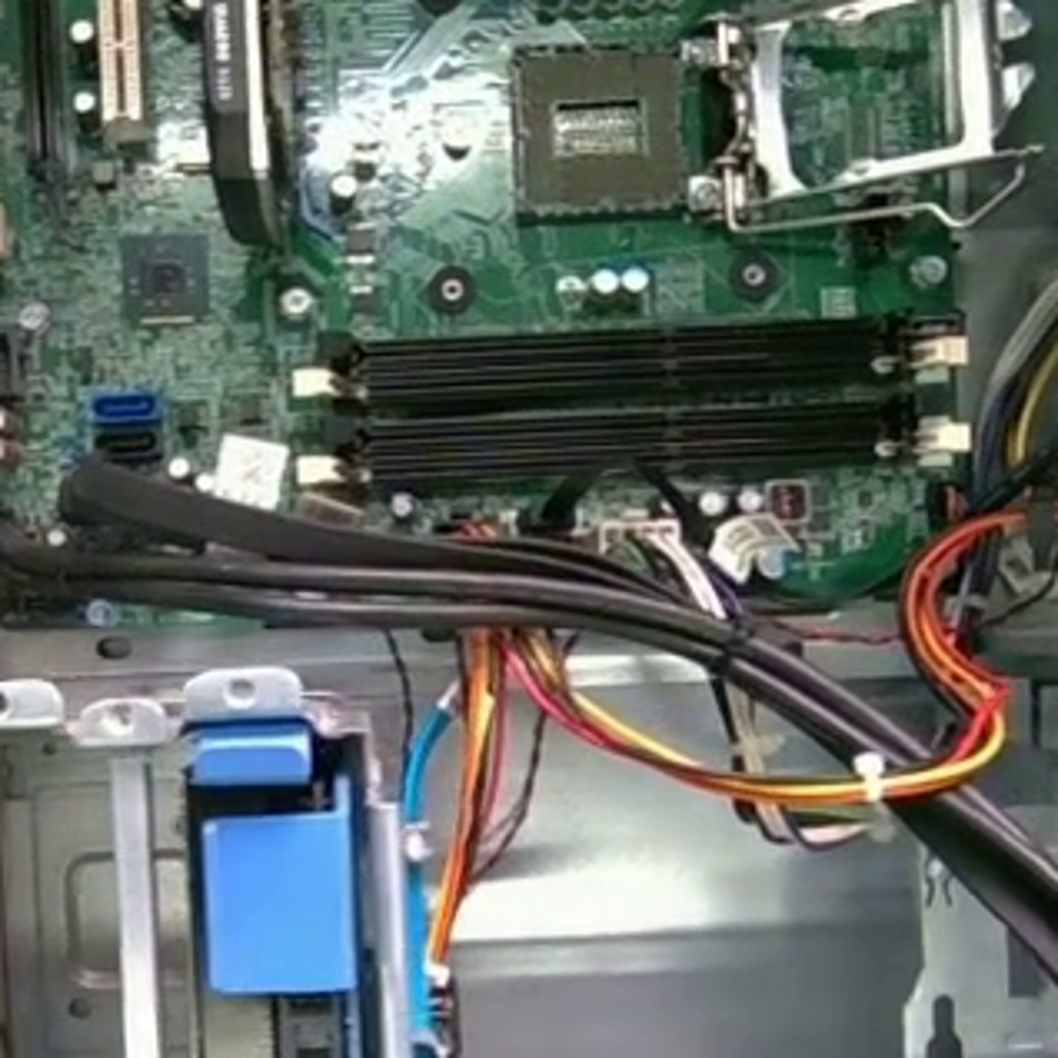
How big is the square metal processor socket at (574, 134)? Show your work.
Actual size ≈ 4.2 cm
Endpoints: (514, 134), (683, 134)
Size in the image = 683 − 514 = 169 px
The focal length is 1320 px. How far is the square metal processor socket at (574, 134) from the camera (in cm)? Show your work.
Distance from the camera = focal length × actual size ÷ size in the image = 1320 × 4.2 ÷ 169 = 32.8 cm
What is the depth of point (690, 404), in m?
0.326
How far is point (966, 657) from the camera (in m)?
0.309
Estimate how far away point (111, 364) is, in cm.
33.1
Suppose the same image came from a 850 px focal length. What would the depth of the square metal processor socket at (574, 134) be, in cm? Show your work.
Distance from the camera = focal length × actual size ÷ size in the image = 850 × 4.2 ÷ 169 = 21.1 cm
